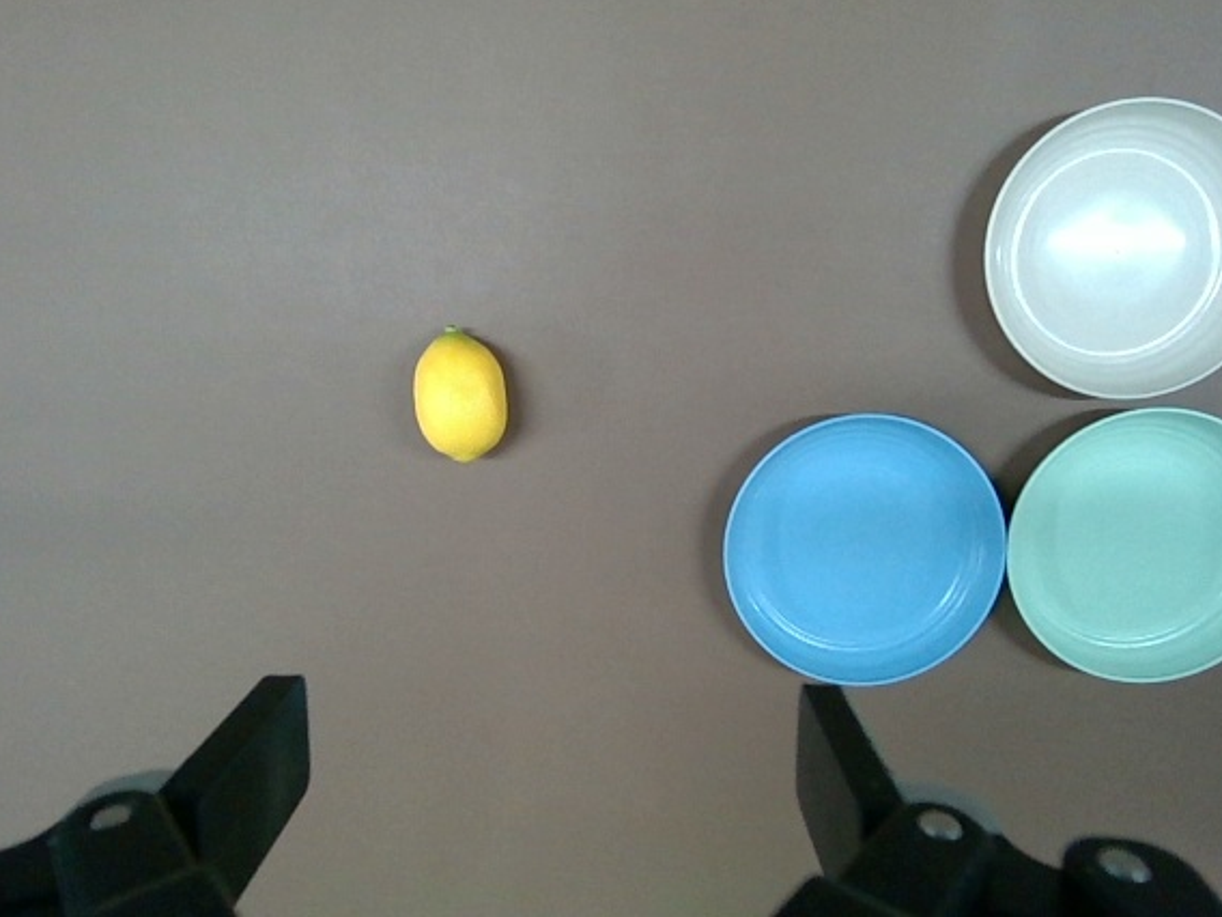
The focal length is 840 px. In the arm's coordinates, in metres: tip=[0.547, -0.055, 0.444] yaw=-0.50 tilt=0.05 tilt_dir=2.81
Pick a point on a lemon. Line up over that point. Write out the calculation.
Lemon: at (459, 377)
Going straight down, the gripper lands at: (625, 436)
Offset right in the picture ≈ -0.107 m
Offset up in the picture ≈ 0.048 m
Picture right, in the arm's axes = (cos(yaw), sin(yaw)) = (cos(-0.50), sin(-0.50)) = (0.878, -0.479)
Picture up, in the arm's axes = (-sin(yaw), cos(yaw)) = (0.479, 0.878)
Move = offset right * picture right + offset up * picture up = -0.107 * (0.878, -0.479) + 0.048 * (0.479, 0.878) = (-0.071, 0.093) m
New position = tip + move = (0.547, -0.055) + (-0.071, 0.093) = (0.476, 0.038) m
Distance to move = sqrt((-0.071)^2 + 0.093^2) = 0.117 m
Lined up to begin with (within 0.02 m)? 0.117 >= 0.02, so no
